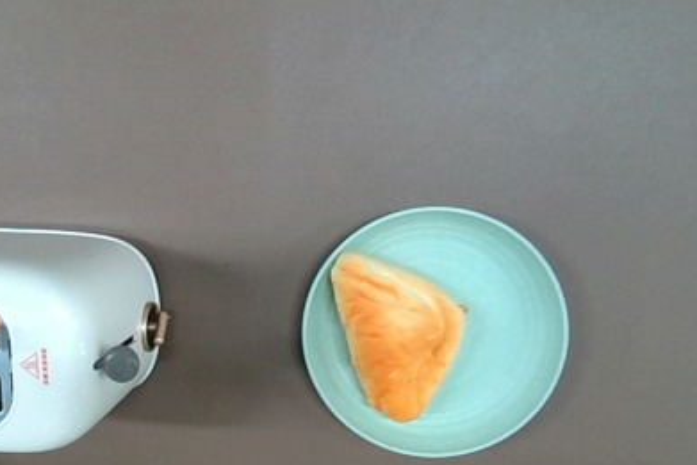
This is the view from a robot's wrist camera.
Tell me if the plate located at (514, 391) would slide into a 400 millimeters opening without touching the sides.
Yes
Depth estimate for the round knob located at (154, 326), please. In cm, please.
Approx. 54.1 centimeters
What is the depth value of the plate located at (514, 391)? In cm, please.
Approx. 53.4 centimeters
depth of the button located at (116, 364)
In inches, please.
Approx. 17.3 inches
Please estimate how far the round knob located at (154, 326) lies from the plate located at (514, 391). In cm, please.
Approx. 28.6 centimeters
